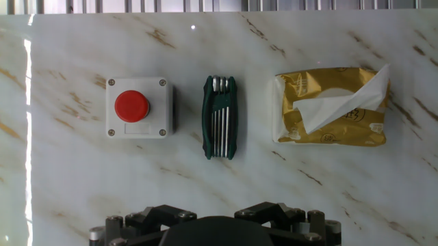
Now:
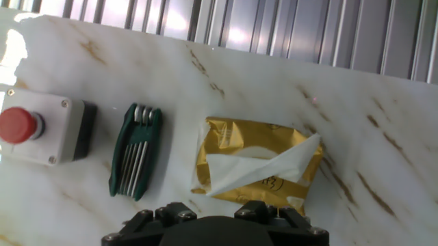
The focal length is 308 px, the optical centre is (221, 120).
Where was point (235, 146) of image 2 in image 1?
[313, 92]
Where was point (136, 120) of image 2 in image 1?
[215, 90]
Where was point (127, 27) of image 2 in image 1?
[186, 10]
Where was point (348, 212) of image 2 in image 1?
[412, 134]
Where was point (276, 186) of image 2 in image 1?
[359, 116]
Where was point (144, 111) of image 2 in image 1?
[221, 81]
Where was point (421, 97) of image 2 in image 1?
out of view
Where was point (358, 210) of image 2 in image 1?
[421, 130]
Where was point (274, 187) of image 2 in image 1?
[357, 118]
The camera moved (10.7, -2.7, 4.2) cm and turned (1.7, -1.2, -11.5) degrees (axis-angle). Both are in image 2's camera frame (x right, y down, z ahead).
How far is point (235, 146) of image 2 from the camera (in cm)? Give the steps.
Same point in image 1: (313, 92)
Lens distortion: small
With the camera's turn undone = (313, 92) rotated by (-1.7, 1.2, 11.5) degrees = (323, 121)
Shift in x = 323 − 235 = 88 px
Pixels from centre = 323 − 221 = 102 px
Depth = (focal length × move right − pixels from centre × move ahead) / shift = (308 × 10.7 − 102 × 4.2) / 88 = (3295.6 − 428.4) / 88 = 2867.2 / 88 = 32.6 cm
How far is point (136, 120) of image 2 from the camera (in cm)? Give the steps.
Same point in image 1: (215, 90)
Lens distortion: small
With the camera's turn undone = (215, 90) rotated by (-1.7, 1.2, 11.5) degrees = (227, 99)
Shift in x = 227 − 136 = 91 px
Pixels from centre = 227 − 221 = 6 px
Depth = (focal length × move right − pixels from centre × move ahead) / shift = (308 × 10.7 − 6 × 4.2) / 91 = (3295.6 − 25.2) / 91 = 3270.4 / 91 = 35.9 cm
